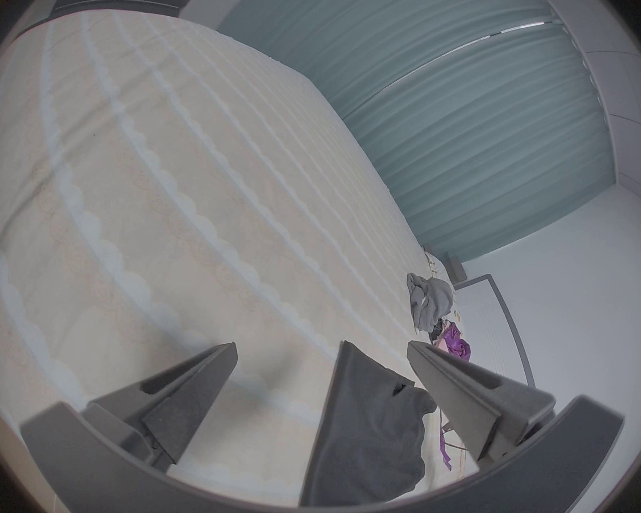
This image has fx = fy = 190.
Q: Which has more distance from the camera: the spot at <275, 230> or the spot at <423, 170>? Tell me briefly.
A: The spot at <423, 170> sits farther back.
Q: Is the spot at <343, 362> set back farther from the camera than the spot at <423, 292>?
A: nope
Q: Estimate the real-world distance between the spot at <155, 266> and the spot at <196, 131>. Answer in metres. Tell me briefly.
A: About 0.169m apart.
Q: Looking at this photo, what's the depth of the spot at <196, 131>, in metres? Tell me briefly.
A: I'd estimate 0.171m.
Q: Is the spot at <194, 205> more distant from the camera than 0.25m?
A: nope
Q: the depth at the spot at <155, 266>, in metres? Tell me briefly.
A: I'd say 0.108m.
